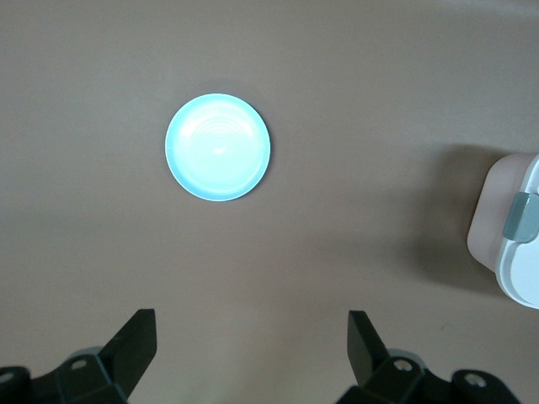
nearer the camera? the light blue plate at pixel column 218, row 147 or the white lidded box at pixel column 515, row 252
the white lidded box
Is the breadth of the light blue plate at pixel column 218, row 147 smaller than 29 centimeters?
yes
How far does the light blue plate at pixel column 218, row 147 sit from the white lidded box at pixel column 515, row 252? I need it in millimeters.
474 millimeters
